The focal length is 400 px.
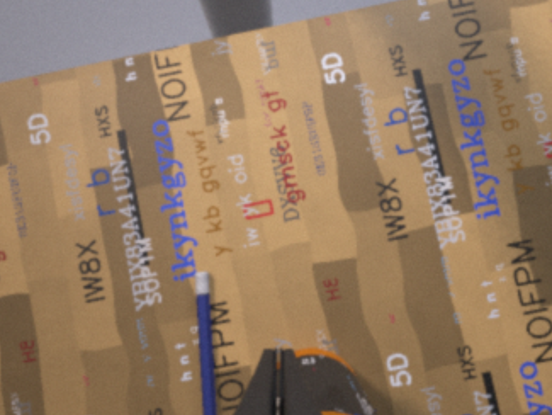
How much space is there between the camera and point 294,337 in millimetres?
257

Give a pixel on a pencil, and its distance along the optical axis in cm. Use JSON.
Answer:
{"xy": [206, 363], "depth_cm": 24.8}

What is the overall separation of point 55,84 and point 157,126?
76 mm

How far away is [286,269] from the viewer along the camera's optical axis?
0.261m

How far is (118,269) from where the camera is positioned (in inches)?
10.38

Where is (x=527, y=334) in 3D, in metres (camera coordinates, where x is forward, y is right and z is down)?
(0.253, 0.162, 0.082)

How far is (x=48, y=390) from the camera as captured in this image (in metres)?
0.257

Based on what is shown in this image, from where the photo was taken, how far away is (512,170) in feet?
0.863

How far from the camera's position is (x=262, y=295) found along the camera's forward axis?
0.852ft

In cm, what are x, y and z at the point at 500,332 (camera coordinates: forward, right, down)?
(25.3, 14.5, 8.1)

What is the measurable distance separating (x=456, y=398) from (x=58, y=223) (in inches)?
11.17

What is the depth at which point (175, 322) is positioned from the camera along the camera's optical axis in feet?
0.851

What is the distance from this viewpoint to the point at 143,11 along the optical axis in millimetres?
1025
